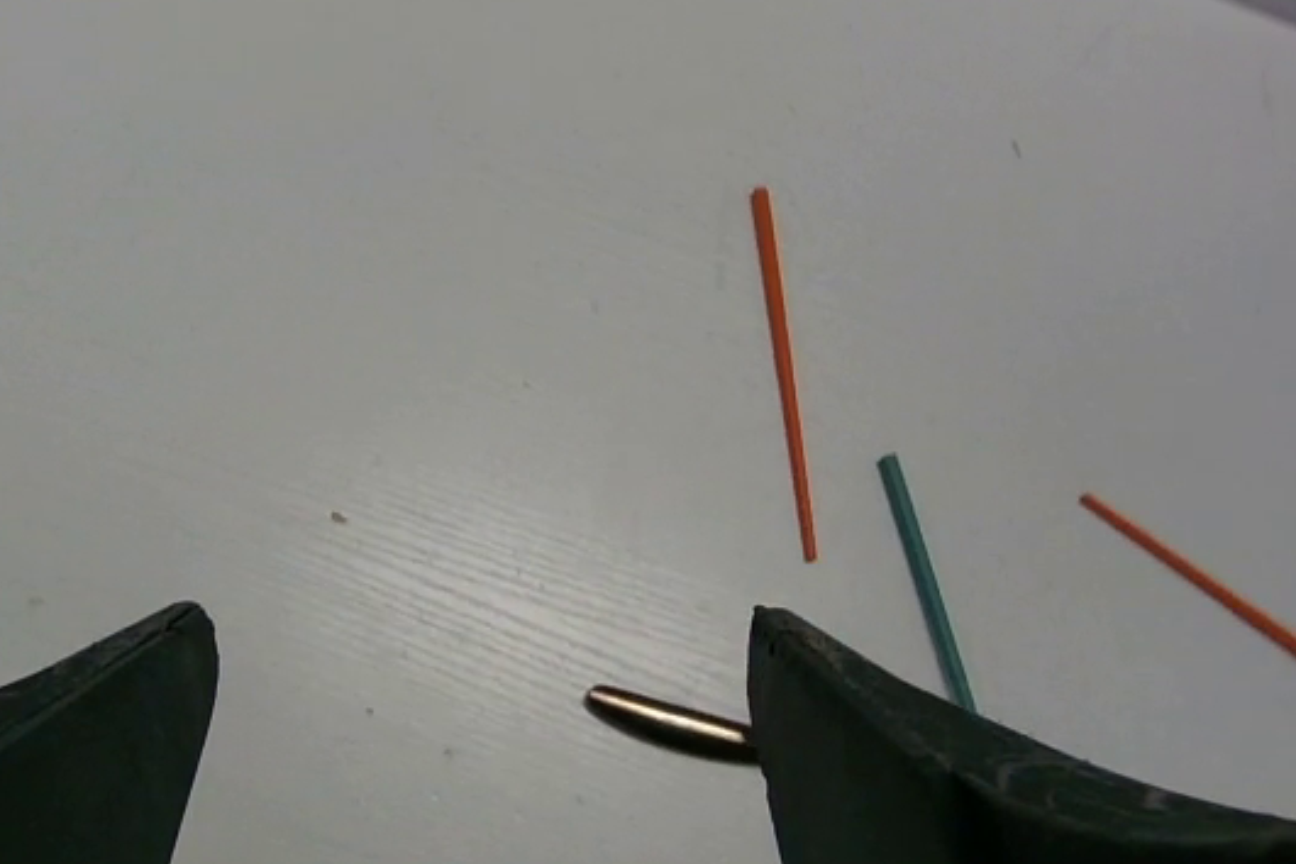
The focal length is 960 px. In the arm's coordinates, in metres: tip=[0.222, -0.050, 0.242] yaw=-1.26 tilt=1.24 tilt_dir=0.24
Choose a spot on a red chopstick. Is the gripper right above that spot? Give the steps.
Red chopstick: at (760, 194)
Spot straight below the gripper: (389, 766)
Gap right in the picture: about 0.168 m
Gap up in the picture: about 0.277 m
Picture right, in the arm's axes = (cos(yaw), sin(yaw)) = (cos(-1.26), sin(-1.26)) = (0.306, -0.952)
Picture up, in the arm's axes = (-sin(yaw), cos(yaw)) = (0.952, 0.306)
Move = gap right * picture right + gap up * picture up = 0.168 * (0.306, -0.952) + 0.277 * (0.952, 0.306) = (0.315, -0.075) m
Goal = tip + move = (0.222, -0.050) + (0.315, -0.075) = (0.537, -0.125) m
Distance to move = sqrt(0.315^2 + (-0.075)^2) = 0.324 m
Lined up (within 0.02 m)? 0.324 >= 0.02, so no
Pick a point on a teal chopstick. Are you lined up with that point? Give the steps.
Teal chopstick: at (933, 608)
Spot straight below the gripper: (389, 766)
Gap right in the picture: about 0.231 m
Gap up in the picture: about 0.070 m
Picture right, in the arm's axes = (cos(yaw), sin(yaw)) = (cos(-1.26), sin(-1.26)) = (0.306, -0.952)
Picture up, in the arm's axes = (-sin(yaw), cos(yaw)) = (0.952, 0.306)
Move = gap right * picture right + gap up * picture up = 0.231 * (0.306, -0.952) + 0.070 * (0.952, 0.306) = (0.137, -0.198) m
Goal = tip + move = (0.222, -0.050) + (0.137, -0.198) = (0.359, -0.248) m
Distance to move = sqrt(0.137^2 + (-0.198)^2) = 0.241 m
Lined up (within 0.02 m)? 0.241 >= 0.02, so no
